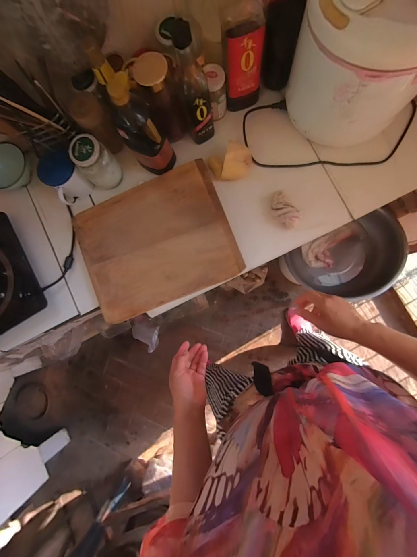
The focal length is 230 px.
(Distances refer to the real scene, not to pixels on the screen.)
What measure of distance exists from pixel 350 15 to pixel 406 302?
51.68 inches

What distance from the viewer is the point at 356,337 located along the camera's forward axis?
38.8 cm

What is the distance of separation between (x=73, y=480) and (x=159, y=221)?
1.88 m

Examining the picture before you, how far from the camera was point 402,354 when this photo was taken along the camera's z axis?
33.7 cm

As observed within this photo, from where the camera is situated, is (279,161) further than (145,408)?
No

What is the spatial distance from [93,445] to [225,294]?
4.320 ft

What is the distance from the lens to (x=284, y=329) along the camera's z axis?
4.244 ft

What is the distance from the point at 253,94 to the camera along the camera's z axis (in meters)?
0.60

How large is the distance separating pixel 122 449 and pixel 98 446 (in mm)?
177

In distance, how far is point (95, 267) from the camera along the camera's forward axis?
592mm

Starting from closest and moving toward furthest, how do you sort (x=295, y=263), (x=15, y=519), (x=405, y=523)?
1. (x=405, y=523)
2. (x=295, y=263)
3. (x=15, y=519)

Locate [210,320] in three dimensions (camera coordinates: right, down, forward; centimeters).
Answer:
(1.3, 24.8, 137.5)

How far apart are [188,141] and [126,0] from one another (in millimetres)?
316

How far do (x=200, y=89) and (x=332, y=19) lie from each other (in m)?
0.24

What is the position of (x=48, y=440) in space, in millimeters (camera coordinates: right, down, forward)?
(-941, 953, 1364)

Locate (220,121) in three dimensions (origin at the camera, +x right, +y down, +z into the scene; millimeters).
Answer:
(33, -434, 638)

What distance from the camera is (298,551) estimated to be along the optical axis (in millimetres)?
169

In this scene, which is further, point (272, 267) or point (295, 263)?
point (272, 267)

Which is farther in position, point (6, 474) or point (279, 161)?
point (6, 474)

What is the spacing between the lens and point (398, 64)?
363 millimetres

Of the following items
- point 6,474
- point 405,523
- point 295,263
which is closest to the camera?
point 405,523

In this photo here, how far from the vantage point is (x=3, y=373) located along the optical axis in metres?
1.21

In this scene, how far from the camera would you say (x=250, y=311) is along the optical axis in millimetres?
1335
